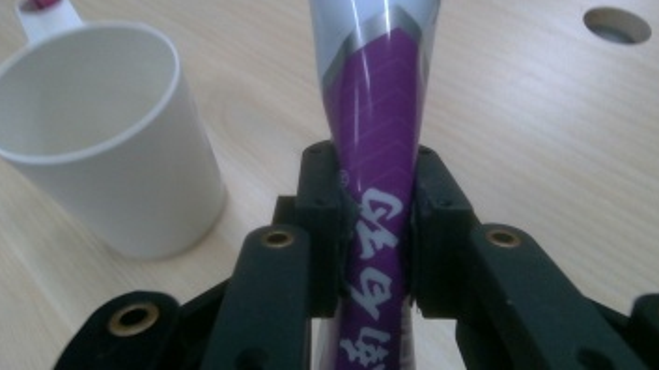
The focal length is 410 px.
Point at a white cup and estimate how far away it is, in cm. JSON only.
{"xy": [88, 116], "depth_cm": 19.8}
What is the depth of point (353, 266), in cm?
8.1
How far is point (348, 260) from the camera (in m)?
0.082
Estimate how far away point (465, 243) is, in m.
0.072
